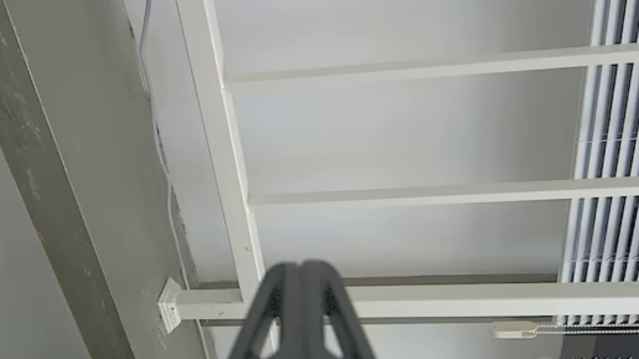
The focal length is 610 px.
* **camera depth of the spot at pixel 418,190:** 87.8 cm
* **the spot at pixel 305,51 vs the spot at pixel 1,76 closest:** the spot at pixel 1,76
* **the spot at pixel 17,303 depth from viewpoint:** 72.0 cm
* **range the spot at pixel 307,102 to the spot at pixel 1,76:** 51.6 cm
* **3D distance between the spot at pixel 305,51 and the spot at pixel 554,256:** 60.2 cm
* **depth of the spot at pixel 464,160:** 109.7 cm
